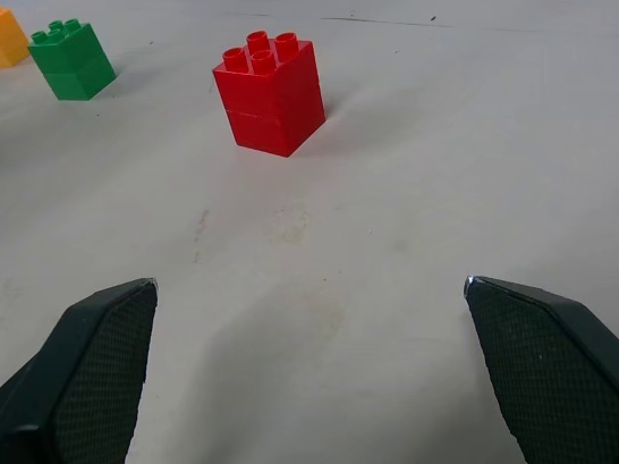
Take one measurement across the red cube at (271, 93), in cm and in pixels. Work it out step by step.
Actual span ≈ 4.2 cm
Endpoints: (222, 103), (320, 85)
Span in the image = √((320 - 222)² + (103 - 85)²) = 100 px
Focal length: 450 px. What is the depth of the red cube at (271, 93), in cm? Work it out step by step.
Distance = focal length × actual span / span in the image = 450 × 4.2 / 100 = 18.9 cm
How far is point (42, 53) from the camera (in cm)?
27.0
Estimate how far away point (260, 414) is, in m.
0.110
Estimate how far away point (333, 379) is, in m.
0.112
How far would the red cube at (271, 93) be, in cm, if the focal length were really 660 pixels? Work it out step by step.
Distance = focal length × actual span / span in the image = 660 × 4.2 / 100 = 27.7 cm
